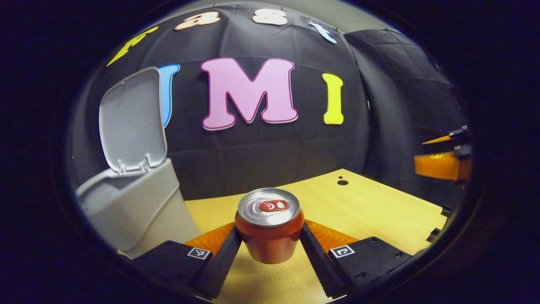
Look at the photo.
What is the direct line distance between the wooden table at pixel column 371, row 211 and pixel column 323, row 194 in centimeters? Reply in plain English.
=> The distance of the wooden table at pixel column 371, row 211 from pixel column 323, row 194 is about 22.5 centimeters.
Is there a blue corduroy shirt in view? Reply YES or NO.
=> NO.
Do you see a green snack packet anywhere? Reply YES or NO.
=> NO.
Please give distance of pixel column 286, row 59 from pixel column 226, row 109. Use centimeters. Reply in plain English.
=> Measured in 3D, the distance from pixel column 286, row 59 to pixel column 226, row 109 is 34.7 centimeters.
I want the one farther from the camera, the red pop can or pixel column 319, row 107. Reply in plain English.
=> Comparing pixel column 319, row 107 and the red pop can, the more distant object is pixel column 319, row 107.
